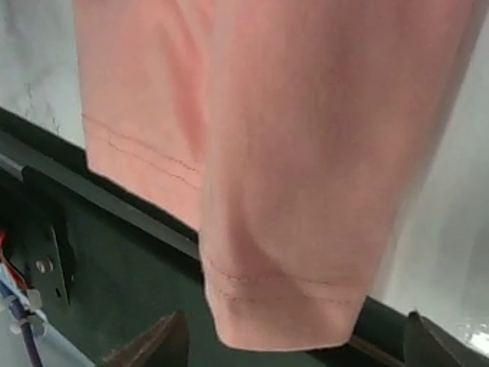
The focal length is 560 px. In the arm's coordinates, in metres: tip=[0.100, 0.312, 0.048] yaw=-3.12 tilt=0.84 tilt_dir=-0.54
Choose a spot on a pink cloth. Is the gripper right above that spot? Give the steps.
Pink cloth: at (268, 48)
Going straight down, the gripper lands at: (353, 294)
Error right in the picture ≈ -0.009 m
Error up in the picture ≈ 0.070 m
Picture right, in the arm's axes = (cos(yaw), sin(yaw)) = (cos(-3.12), sin(-3.12)) = (-1.000, -0.022)
Picture up, in the arm's axes = (-sin(yaw), cos(yaw)) = (0.022, -1.000)
Move = error right * picture right + error up * picture up = -0.009 * (-1.000, -0.022) + 0.070 * (0.022, -1.000) = (0.011, -0.070) m
New position = tip + move = (0.100, 0.312) + (0.011, -0.070) = (0.111, 0.242) m
Distance to move = sqrt(0.011^2 + (-0.070)^2) = 0.071 m
Lined up (within 0.02 m)? 0.071 >= 0.02, so no
